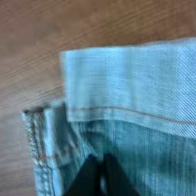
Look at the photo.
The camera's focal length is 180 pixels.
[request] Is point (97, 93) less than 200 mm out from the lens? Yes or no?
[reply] yes
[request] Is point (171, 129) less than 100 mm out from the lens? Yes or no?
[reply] yes
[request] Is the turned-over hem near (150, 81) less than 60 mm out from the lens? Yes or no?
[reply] no
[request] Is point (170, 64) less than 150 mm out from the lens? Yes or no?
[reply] yes
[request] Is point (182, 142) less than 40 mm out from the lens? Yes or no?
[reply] no
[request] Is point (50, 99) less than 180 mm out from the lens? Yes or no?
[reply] yes
